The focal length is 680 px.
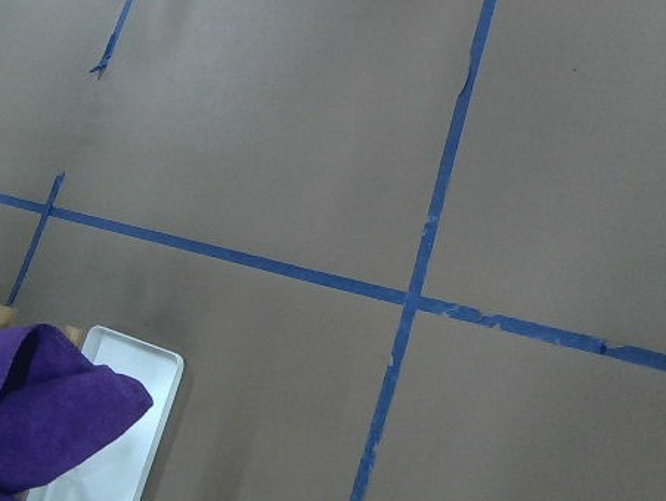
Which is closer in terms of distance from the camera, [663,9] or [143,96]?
[663,9]

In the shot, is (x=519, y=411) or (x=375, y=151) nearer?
(x=519, y=411)

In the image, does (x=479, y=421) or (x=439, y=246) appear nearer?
(x=479, y=421)

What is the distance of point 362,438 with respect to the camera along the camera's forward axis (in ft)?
1.588

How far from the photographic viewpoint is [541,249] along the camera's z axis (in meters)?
0.465

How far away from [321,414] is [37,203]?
1.291 feet

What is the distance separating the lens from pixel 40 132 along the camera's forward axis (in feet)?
2.381

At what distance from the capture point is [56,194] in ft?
2.253

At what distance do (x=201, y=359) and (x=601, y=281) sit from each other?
30.9cm

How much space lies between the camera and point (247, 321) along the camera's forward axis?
549mm

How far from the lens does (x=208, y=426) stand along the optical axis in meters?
0.539

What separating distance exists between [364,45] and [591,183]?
0.224 m

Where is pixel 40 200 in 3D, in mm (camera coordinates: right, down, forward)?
(-303, -52, 696)

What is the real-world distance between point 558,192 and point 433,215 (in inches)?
3.47

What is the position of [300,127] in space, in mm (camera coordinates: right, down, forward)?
(-28, -105, 578)

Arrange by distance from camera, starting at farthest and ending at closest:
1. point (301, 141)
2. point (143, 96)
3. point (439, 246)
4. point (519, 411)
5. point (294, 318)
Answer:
point (143, 96) > point (301, 141) > point (294, 318) > point (439, 246) > point (519, 411)

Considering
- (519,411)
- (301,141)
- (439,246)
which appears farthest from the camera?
(301,141)

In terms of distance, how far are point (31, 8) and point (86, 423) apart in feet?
1.840

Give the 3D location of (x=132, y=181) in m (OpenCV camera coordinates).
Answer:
(-0.193, -0.067, 0.647)

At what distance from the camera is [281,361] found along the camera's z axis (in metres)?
0.527

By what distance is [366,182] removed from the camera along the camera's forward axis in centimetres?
53.6

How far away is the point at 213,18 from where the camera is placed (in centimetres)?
65.9

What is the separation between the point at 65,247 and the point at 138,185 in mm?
99
